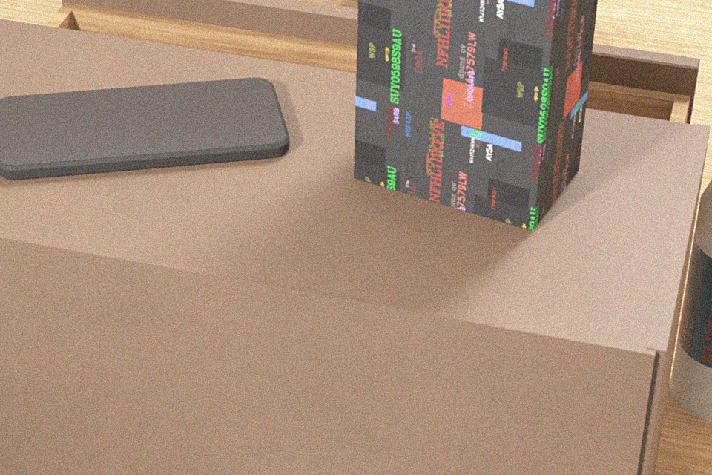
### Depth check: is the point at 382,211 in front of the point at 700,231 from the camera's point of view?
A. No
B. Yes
B

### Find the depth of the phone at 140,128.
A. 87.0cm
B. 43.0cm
A

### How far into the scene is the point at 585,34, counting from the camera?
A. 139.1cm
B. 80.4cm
B

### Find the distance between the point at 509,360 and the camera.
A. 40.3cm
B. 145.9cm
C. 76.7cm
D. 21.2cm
C

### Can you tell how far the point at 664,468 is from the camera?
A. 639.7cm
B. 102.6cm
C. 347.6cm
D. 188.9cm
B

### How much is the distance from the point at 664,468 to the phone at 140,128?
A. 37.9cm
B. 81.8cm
A

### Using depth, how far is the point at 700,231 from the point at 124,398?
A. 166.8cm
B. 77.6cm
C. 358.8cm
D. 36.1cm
D

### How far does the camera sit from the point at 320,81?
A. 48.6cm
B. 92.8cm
B

